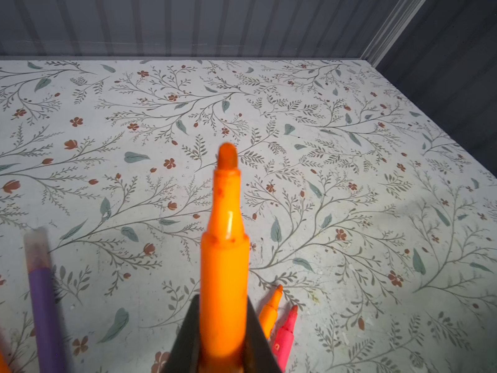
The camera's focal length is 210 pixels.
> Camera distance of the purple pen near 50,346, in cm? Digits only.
16.2
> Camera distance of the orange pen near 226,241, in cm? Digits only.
5.8
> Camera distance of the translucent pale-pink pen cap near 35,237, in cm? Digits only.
19.9
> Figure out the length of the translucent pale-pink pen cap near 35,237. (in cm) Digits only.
3.8
